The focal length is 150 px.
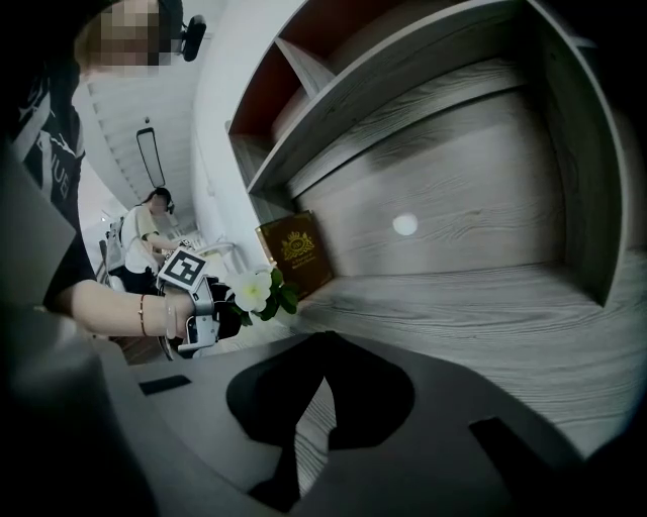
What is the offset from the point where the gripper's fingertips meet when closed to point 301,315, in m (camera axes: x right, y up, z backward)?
(-0.047, -0.074, -0.226)

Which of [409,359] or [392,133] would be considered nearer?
[409,359]

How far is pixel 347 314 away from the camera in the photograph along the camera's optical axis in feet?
0.895

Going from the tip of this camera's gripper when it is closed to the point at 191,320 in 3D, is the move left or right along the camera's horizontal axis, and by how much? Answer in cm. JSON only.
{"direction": "left", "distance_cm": 19.9}

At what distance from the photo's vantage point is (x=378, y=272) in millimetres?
371

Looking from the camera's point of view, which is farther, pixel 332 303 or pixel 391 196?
pixel 332 303

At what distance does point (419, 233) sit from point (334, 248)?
232 millimetres

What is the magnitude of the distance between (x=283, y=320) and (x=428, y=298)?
0.991 ft

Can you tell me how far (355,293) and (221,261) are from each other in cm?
91.0

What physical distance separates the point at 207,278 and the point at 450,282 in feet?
1.338

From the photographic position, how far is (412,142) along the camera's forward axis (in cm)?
20.4

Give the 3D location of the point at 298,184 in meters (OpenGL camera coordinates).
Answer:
(-0.076, 0.214, -0.404)

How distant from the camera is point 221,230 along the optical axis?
4.541 feet

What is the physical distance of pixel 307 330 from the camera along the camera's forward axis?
26.8cm

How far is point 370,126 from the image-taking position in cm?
22.2

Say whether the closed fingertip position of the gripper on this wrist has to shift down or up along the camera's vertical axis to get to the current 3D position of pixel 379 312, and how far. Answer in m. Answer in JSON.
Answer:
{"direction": "down", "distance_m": 0.036}

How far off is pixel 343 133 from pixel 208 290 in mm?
374

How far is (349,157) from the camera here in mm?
281

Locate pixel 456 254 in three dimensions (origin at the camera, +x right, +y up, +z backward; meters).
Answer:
(0.244, 0.009, -0.235)

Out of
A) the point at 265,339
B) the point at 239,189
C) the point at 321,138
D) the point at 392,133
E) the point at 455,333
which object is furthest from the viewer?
the point at 239,189

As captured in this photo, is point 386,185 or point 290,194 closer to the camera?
point 386,185

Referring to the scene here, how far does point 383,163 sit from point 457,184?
138 millimetres

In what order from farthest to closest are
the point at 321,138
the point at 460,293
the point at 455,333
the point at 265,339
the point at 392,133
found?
the point at 265,339 → the point at 321,138 → the point at 392,133 → the point at 460,293 → the point at 455,333

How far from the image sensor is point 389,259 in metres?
0.338

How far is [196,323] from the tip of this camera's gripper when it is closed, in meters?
0.201

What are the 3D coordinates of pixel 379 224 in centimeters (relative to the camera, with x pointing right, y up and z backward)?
(11.8, 7.6, -31.9)

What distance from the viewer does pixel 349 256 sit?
41.6 cm
